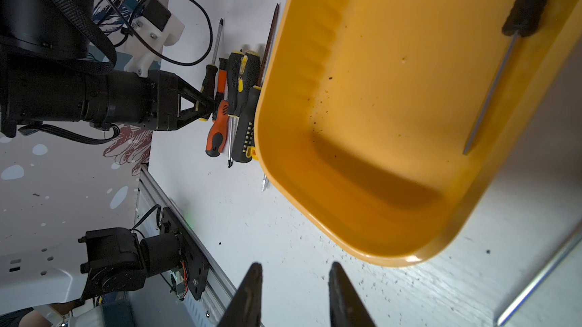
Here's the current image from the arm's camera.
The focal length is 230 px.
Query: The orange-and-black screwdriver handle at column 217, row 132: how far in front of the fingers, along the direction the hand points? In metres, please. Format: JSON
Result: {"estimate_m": 0.240}
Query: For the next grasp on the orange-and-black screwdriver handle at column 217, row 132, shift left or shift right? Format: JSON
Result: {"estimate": "left"}
